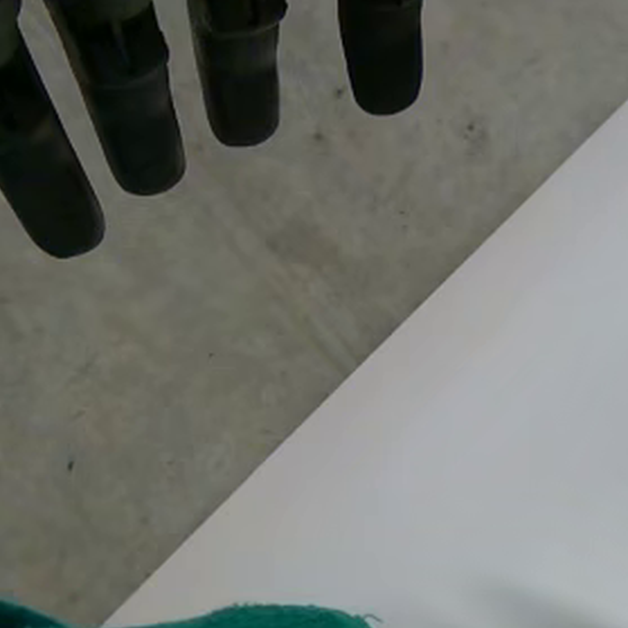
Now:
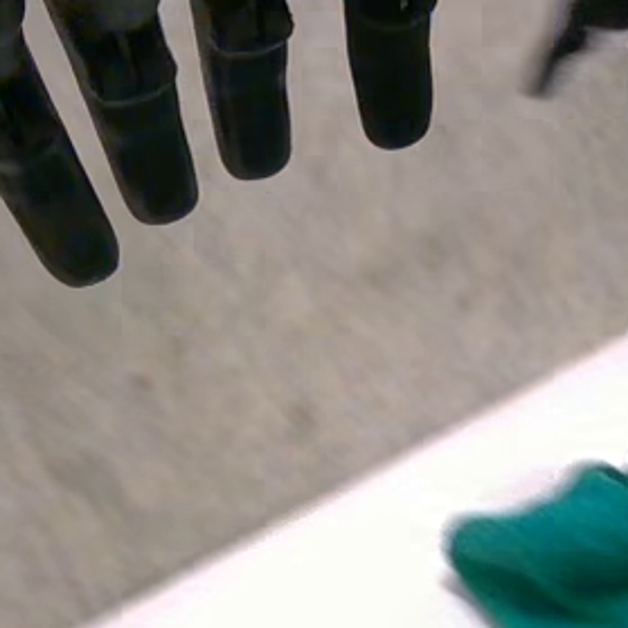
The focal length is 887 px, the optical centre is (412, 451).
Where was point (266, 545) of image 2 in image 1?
[480, 262]
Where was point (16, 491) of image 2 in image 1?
[246, 272]
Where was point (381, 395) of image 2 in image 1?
[542, 89]
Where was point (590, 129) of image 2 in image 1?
out of view
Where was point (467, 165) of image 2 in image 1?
out of view
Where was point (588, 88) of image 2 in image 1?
out of view
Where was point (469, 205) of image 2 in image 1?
out of view
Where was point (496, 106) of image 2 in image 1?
out of view
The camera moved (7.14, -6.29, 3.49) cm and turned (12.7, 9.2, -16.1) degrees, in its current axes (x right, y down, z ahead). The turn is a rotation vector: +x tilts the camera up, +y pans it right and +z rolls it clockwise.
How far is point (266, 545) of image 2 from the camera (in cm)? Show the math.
Same point in image 1: (480, 262)
Lens distortion: small
With the camera's turn undone = (480, 262) rotated by (-12.7, -9.2, 16.1) degrees = (360, 465)
Shift in x = 360 − 266 = 94 px
Pixels from centre = 360 − 412 = -52 px
Depth = (focal length × move right − pixels from centre × move ahead) / shift = (887 × 7.14 − (-52) × 3.49) / 94 = (6333.18 − (-181.48)) / 94 = 6514.66 / 94 = 69.3 cm
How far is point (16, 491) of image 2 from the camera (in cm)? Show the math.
Same point in image 1: (246, 272)
Lens distortion: small
With the camera's turn undone = (246, 272) rotated by (-12.7, -9.2, 16.1) degrees = (131, 406)
Shift in x = 131 − 16 = 115 px
Pixels from centre = 131 − 412 = -281 px
Depth = (focal length × move right − pixels from centre × move ahead) / shift = (887 × 7.14 − (-281) × 3.49) / 115 = (6333.18 − (-980.69)) / 115 = 7313.87 / 115 = 63.6 cm
